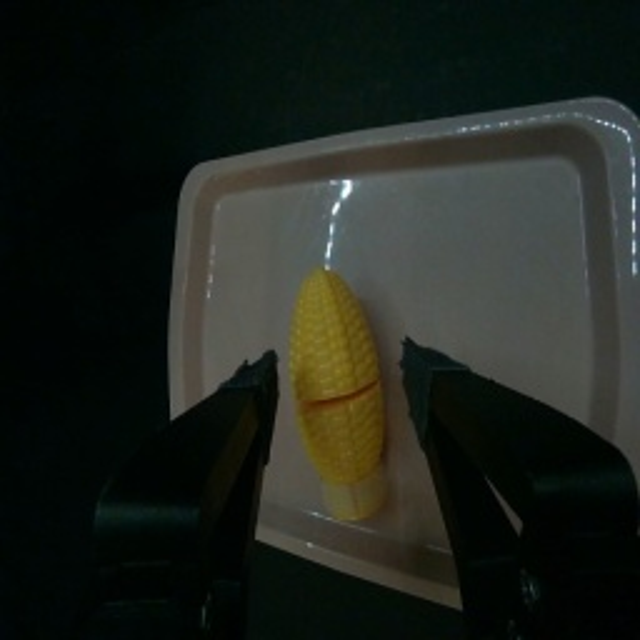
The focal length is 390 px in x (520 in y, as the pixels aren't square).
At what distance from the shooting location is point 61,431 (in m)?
0.312

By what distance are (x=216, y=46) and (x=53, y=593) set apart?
1.108ft

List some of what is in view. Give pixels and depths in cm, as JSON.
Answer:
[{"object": "corn", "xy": [338, 401], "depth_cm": 15.5}, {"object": "tray", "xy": [498, 176], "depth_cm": 16.5}]

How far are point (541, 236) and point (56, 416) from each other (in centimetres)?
35.3

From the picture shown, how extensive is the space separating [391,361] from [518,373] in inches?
2.15

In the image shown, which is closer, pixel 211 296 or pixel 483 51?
pixel 483 51

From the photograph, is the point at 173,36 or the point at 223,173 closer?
the point at 223,173

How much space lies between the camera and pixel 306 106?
0.215 m

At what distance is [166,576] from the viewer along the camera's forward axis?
6.9 centimetres

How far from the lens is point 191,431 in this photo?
0.296 ft

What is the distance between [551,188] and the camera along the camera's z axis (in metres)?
0.157

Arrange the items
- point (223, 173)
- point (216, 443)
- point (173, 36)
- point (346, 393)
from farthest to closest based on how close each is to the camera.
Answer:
1. point (173, 36)
2. point (223, 173)
3. point (346, 393)
4. point (216, 443)

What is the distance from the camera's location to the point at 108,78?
11.62 inches

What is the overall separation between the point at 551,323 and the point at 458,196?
5.5 centimetres

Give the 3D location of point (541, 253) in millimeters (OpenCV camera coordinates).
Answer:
(89, -20, 159)

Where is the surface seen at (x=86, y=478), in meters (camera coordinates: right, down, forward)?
(-0.180, 0.092, 0.296)

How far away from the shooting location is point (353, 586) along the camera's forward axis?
0.647 ft

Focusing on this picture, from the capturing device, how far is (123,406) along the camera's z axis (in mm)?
278
